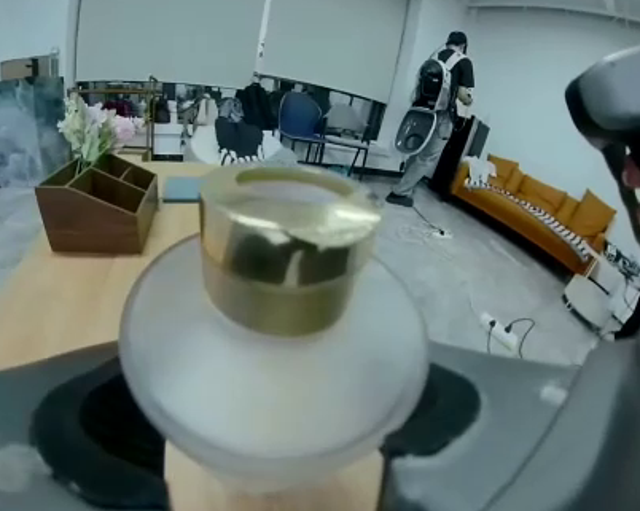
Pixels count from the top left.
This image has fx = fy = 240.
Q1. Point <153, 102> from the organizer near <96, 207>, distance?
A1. around 184.6 centimeters

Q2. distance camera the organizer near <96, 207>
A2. around 22.6 centimeters

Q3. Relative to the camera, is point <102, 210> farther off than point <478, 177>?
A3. no

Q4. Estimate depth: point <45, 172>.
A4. around 89.5 centimeters

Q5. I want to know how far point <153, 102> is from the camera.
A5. around 132.3 centimeters

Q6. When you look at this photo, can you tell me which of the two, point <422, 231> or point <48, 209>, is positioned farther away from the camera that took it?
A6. point <422, 231>

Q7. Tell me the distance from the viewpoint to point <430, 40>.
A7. around 210.8 centimeters

